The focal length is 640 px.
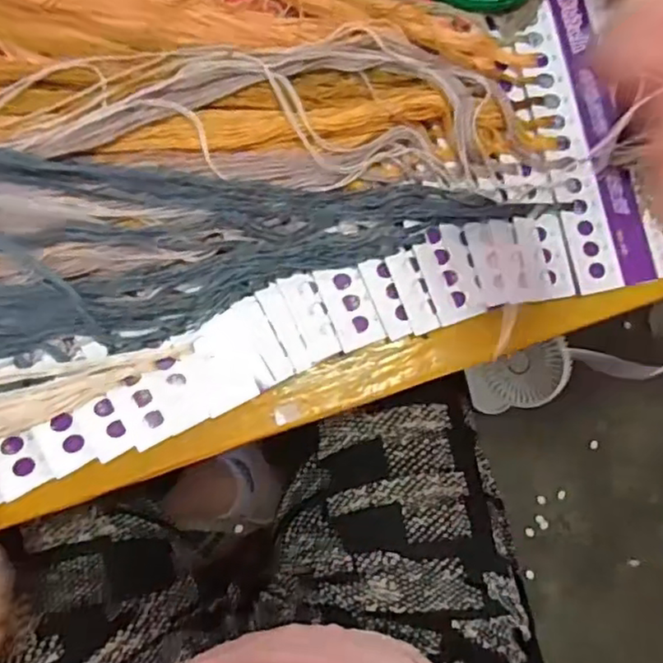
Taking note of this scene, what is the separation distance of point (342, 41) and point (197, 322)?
0.18 metres

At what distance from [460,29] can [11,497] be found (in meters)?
0.37

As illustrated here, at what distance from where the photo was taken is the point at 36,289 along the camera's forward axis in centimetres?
33.9

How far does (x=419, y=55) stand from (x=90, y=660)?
41.7 centimetres

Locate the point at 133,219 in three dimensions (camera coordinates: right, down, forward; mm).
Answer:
(-108, -61, 349)

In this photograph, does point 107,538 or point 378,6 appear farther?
point 107,538

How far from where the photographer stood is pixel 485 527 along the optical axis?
0.45 metres

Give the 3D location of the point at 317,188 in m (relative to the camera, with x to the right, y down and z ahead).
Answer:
(-0.009, -0.080, 0.363)

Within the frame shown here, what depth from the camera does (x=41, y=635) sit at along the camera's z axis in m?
0.40

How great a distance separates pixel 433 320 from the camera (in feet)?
1.23

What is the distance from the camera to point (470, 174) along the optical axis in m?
0.38

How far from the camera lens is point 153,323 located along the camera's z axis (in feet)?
1.16

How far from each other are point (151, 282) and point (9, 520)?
15.2 centimetres

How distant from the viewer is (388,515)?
0.43 metres

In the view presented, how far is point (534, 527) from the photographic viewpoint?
96.3 centimetres

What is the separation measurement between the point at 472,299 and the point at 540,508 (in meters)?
0.69

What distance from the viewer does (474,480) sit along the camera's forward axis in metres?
0.46

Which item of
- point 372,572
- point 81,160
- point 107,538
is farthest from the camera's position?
point 107,538

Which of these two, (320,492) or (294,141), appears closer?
(294,141)

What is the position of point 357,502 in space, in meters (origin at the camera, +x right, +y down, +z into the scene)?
(0.017, 0.118, 0.440)

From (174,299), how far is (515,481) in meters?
0.75

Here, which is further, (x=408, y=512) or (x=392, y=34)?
(x=408, y=512)

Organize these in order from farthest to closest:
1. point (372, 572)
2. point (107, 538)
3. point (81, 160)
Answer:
1. point (107, 538)
2. point (372, 572)
3. point (81, 160)
